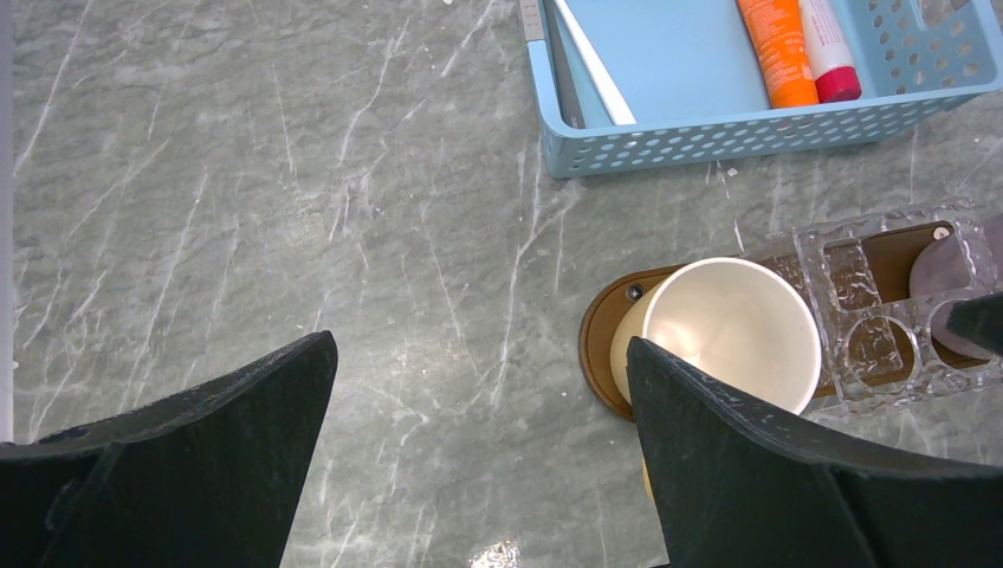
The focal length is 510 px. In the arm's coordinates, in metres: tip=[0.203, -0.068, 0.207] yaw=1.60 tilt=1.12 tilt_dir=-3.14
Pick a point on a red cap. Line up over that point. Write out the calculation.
Red cap: at (838, 85)
Where the gripper would land: (470, 381)
Error right in the picture ~ 0.257 m
Error up in the picture ~ 0.211 m
Picture right, in the arm's axes = (cos(yaw), sin(yaw)) = (cos(1.60), sin(1.60)) = (-0.029, 1.000)
Picture up, in the arm's axes = (-sin(yaw), cos(yaw)) = (-1.000, -0.029)
Move = error right * picture right + error up * picture up = 0.257 * (-0.029, 1.000) + 0.211 * (-1.000, -0.029) = (-0.218, 0.251) m
Goal = tip + move = (0.203, -0.068) + (-0.218, 0.251) = (-0.015, 0.183) m
Distance to move = sqrt((-0.218)**2 + 0.251**2) = 0.332 m
Lined up to begin with (within 0.02 m)? 0.332 >= 0.02, so no
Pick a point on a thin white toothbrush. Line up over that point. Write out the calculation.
Thin white toothbrush: at (610, 95)
Where the gripper would land: (470, 381)
Error right in the picture ~ 0.097 m
Error up in the picture ~ 0.208 m
Picture right, in the arm's axes = (cos(yaw), sin(yaw)) = (cos(1.60), sin(1.60)) = (-0.029, 1.000)
Picture up, in the arm's axes = (-sin(yaw), cos(yaw)) = (-1.000, -0.029)
Move = error right * picture right + error up * picture up = 0.097 * (-0.029, 1.000) + 0.208 * (-1.000, -0.029) = (-0.211, 0.091) m
Goal = tip + move = (0.203, -0.068) + (-0.211, 0.091) = (-0.008, 0.023) m
Distance to move = sqrt((-0.211)**2 + 0.091**2) = 0.230 m
Lined up to begin with (within 0.02 m)? 0.230 >= 0.02, so no
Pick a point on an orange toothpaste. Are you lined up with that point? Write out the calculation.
Orange toothpaste: at (775, 26)
Where the gripper would land: (470, 381)
Error right in the picture ~ 0.219 m
Error up in the picture ~ 0.261 m
Picture right, in the arm's axes = (cos(yaw), sin(yaw)) = (cos(1.60), sin(1.60)) = (-0.029, 1.000)
Picture up, in the arm's axes = (-sin(yaw), cos(yaw)) = (-1.000, -0.029)
Move = error right * picture right + error up * picture up = 0.219 * (-0.029, 1.000) + 0.261 * (-1.000, -0.029) = (-0.267, 0.211) m
Goal = tip + move = (0.203, -0.068) + (-0.267, 0.211) = (-0.064, 0.143) m
Distance to move = sqrt((-0.267)**2 + 0.211**2) = 0.340 m
Lined up (within 0.02 m)? 0.340 >= 0.02, so no
